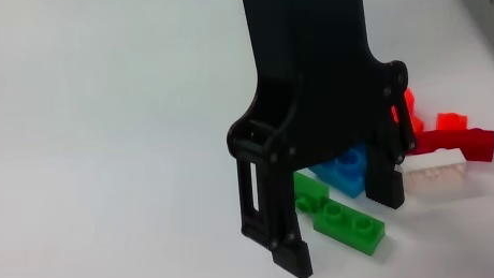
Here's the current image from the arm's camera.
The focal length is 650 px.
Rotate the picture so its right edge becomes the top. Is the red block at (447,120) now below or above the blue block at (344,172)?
above
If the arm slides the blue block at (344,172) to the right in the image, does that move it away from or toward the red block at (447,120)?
toward
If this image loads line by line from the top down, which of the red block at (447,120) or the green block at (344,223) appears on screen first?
the red block
